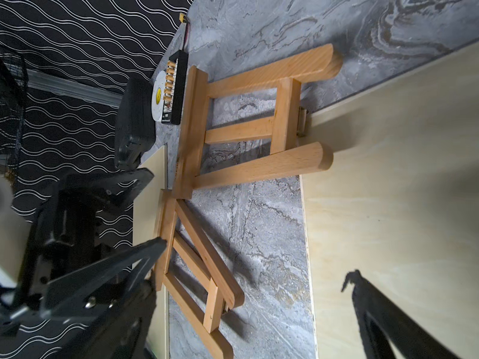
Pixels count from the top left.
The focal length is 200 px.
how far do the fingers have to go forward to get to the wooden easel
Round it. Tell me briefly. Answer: The wooden easel: 5 inches.
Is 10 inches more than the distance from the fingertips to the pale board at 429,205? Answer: Yes
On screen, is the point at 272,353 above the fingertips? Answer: No.
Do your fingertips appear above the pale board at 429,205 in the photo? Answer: No.
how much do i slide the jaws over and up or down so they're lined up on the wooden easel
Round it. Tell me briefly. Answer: Adjust 2 inches to the right and 4 inches up.
